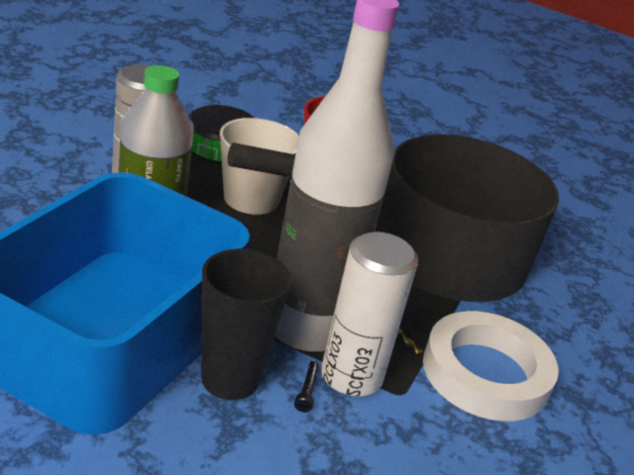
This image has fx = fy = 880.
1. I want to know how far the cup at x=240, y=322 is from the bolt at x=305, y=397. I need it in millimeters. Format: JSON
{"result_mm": 94}
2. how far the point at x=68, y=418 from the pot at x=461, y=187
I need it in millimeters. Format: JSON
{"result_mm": 514}
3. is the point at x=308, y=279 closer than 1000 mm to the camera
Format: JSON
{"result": true}
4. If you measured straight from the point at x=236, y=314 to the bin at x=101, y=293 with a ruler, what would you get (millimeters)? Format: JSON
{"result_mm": 188}
